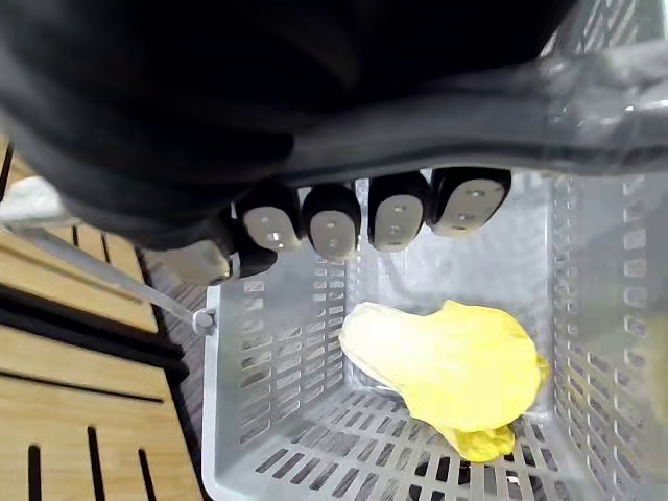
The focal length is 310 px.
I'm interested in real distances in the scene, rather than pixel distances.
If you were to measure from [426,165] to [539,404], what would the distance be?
0.999 ft

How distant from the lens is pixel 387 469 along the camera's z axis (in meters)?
0.232

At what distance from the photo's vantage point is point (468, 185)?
73 millimetres

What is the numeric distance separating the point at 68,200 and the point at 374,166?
2.37 inches

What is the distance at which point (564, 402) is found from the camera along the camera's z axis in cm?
24.6

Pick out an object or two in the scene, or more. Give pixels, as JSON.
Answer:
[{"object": "white wire basket", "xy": [262, 416]}]

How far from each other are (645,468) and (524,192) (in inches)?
8.84

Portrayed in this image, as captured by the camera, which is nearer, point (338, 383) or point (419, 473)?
point (419, 473)

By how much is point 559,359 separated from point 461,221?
24.6cm

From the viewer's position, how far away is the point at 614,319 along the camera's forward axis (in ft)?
0.527

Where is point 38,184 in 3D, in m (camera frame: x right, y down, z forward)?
(-0.081, -0.023, 0.088)

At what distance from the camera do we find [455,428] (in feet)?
0.818

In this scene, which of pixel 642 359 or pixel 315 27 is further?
pixel 642 359

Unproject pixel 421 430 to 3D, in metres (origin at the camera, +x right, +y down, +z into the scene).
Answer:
(0.082, 0.143, 0.271)

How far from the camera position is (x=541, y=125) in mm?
55

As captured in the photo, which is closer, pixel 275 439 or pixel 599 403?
pixel 599 403

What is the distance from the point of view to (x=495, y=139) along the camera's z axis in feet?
0.190

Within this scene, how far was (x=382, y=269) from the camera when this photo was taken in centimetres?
34.6
